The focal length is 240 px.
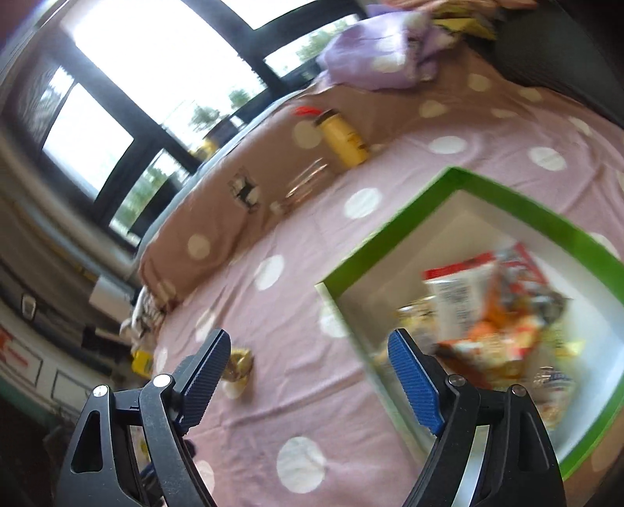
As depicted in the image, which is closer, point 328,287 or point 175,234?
point 328,287

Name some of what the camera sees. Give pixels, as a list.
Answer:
- lilac cloth (382,62)

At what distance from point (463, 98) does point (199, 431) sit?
940 millimetres

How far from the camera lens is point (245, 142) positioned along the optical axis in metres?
0.54

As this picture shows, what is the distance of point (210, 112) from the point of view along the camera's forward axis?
100.8 cm

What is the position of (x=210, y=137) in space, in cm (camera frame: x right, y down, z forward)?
(-54.3, -70.3, 109.0)

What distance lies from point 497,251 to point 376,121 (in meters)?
0.42

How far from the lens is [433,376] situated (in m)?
0.07

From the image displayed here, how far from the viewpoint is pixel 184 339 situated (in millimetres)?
507

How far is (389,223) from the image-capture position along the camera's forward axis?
240 mm

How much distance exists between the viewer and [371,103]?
45.1cm

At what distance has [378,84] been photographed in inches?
16.00

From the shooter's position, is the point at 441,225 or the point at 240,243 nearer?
the point at 441,225

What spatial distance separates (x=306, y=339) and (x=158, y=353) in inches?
19.96

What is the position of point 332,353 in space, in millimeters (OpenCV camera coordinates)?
(27, 104, 278)

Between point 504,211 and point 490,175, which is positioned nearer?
point 504,211

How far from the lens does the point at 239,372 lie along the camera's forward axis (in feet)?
1.06

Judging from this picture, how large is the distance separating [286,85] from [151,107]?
0.71 metres
